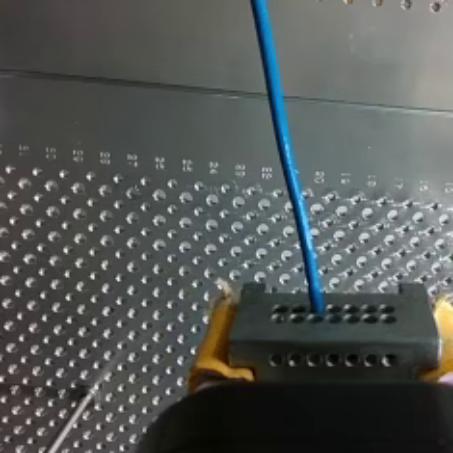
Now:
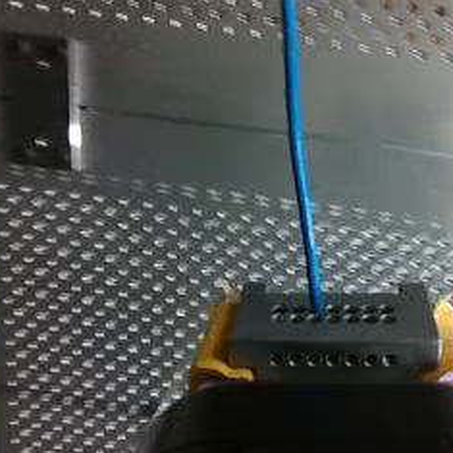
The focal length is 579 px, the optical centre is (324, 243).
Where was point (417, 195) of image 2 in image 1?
[352, 152]
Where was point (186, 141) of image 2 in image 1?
[98, 102]
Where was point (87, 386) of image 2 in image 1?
[10, 372]
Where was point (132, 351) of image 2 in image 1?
[56, 332]
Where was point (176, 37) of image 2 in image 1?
out of view
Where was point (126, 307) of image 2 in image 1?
[48, 286]
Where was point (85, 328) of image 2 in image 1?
[5, 310]
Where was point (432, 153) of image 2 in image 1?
[366, 106]
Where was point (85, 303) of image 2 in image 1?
[2, 283]
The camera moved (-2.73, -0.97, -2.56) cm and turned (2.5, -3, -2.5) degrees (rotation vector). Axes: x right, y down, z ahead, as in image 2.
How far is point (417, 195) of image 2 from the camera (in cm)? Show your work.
Match in image 1: (352, 152)
Lens distortion: small
Corrected for the turn = (352, 152) rotated by (-2.5, 3, 2.5) degrees = (386, 179)
Parallax in x = 386 - 417 = -31 px
Pixels from centre = 386 - 324 = 62 px
Depth = (focal length * move right - pixels from centre * move ahead) / parallax = (579 * (-2.73) - 62 * (-2.56)) / (-31) = (-1580.67 - (-158.72)) / (-31) = -1421.95 / (-31) = 45.9 cm
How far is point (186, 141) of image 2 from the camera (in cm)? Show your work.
Match in image 1: (98, 102)
Lens distortion: small
Corrected for the turn = (98, 102) rotated by (-2.5, 3, 2.5) degrees = (140, 122)
Parallax in x = 140 - 186 = -46 px
Pixels from centre = 140 - 324 = -184 px
Depth = (focal length * move right - pixels from centre * move ahead) / parallax = (579 * (-2.73) - (-184) * (-2.56)) / (-46) = (-1580.67 - 471.04) / (-46) = -2051.71 / (-46) = 44.6 cm
